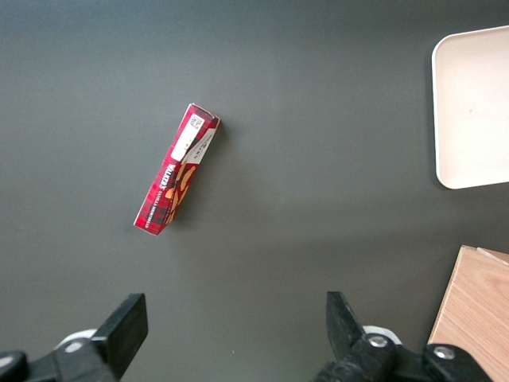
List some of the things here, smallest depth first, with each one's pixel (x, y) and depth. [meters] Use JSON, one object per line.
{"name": "red Walkers cookie box", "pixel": [197, 127], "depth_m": 0.446}
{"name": "white plastic tray", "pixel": [471, 70], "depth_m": 0.534}

